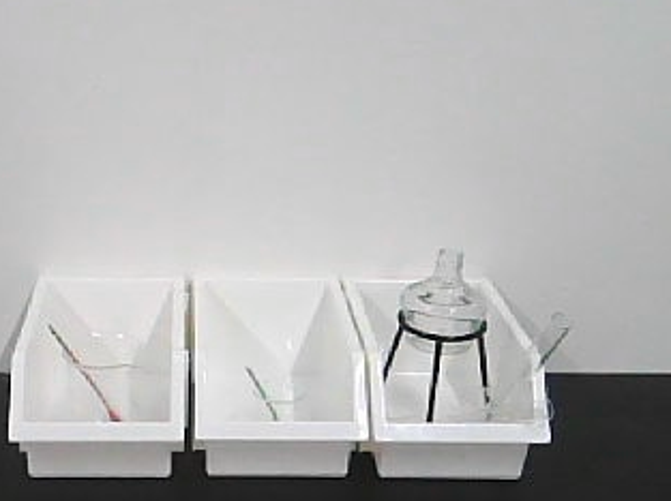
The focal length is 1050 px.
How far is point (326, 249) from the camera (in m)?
1.095
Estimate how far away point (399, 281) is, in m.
1.099
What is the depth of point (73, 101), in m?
1.033
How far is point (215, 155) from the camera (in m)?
1.056
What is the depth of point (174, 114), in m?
1.040
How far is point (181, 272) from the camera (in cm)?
110.5
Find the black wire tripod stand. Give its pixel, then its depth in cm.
(476, 335), 104.0 cm
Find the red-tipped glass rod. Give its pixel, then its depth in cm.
(110, 410), 106.7 cm
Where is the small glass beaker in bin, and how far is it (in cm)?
(108, 352), 111.8 cm
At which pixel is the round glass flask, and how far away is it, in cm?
(438, 322), 97.2 cm
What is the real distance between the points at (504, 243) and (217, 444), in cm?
39.3
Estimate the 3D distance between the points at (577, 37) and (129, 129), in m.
0.441
